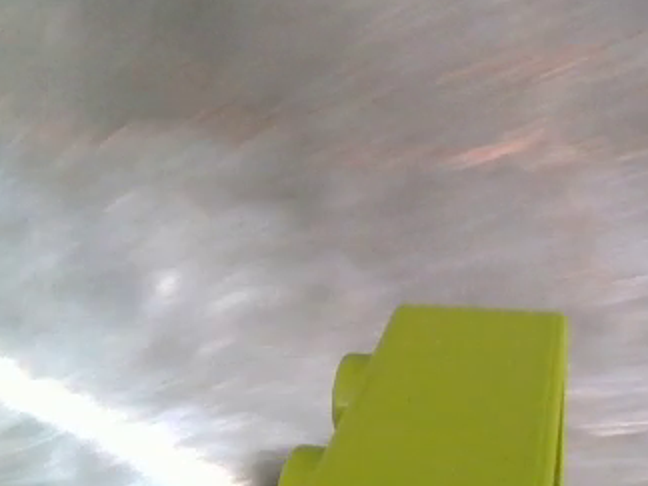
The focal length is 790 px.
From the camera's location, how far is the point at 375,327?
0.550 ft

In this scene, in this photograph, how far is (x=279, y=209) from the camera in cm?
15.7

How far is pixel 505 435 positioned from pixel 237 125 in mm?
100

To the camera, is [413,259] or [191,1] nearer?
[191,1]

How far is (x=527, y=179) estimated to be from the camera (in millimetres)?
165

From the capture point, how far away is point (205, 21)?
5.72 inches

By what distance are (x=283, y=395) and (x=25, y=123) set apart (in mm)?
72

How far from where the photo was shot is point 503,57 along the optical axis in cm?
15.7

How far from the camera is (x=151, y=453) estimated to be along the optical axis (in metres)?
0.166

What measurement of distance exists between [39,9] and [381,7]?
60 millimetres

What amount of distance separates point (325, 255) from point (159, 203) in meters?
0.034

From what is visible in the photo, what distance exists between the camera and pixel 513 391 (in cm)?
6.9

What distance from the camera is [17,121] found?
0.144 meters

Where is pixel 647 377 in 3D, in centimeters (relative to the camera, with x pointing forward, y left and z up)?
(18.5, -8.0, -3.3)

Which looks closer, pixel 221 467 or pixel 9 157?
pixel 9 157

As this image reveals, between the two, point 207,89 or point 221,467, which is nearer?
point 207,89

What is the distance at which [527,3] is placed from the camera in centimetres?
15.5

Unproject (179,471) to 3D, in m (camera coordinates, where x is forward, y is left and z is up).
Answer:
(0.168, 0.030, -0.048)

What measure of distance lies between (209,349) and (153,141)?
4.3cm

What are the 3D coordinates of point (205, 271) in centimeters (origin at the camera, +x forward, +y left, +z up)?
(15.8, 2.3, -0.6)

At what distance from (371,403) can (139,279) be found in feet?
0.313
